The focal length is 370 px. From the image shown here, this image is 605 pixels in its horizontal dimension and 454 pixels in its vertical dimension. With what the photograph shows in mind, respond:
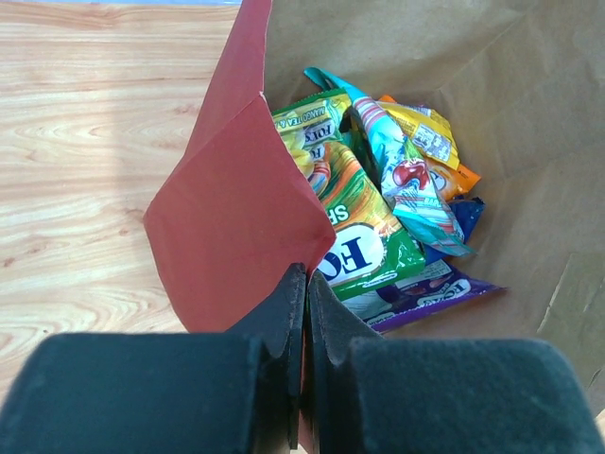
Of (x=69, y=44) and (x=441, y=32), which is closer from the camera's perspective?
(x=441, y=32)

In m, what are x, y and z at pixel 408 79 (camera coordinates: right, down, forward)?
(0.094, -0.141, 0.345)

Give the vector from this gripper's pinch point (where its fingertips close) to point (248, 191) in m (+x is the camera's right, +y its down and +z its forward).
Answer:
(-0.025, -0.035, 0.006)

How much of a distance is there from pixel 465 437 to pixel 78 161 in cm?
40.7

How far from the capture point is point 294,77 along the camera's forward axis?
0.305 meters

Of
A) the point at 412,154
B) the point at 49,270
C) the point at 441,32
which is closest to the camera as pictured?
the point at 412,154

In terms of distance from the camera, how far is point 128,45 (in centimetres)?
38.8

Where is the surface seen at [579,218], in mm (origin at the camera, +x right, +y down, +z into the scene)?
(180, -8, 241)

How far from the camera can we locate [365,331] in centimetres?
8.6

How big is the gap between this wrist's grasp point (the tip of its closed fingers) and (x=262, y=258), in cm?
2.4

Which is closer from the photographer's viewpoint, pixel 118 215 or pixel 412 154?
pixel 412 154

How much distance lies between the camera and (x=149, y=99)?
0.382 m

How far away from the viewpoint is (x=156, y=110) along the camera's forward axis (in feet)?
1.250

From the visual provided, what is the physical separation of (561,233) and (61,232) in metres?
0.409

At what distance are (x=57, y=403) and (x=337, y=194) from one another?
21.5 cm

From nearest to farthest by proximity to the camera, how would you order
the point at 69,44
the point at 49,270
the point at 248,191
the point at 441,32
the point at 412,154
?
the point at 248,191
the point at 412,154
the point at 441,32
the point at 49,270
the point at 69,44

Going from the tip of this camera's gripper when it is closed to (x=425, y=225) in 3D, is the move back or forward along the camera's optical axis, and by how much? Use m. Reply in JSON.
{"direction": "forward", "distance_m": 0.093}

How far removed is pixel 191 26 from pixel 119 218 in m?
0.232

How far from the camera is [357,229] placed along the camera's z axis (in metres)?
0.234

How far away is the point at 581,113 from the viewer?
248mm

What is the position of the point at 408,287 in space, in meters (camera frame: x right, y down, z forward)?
(0.075, 0.042, 0.275)

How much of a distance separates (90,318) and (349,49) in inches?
12.58

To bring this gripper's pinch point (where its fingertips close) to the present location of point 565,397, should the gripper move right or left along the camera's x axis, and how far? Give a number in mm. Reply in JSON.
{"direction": "right", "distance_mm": 23}

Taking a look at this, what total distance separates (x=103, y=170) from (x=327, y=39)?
0.243 metres

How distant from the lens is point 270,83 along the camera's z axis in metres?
0.302

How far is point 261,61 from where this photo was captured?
0.136 meters
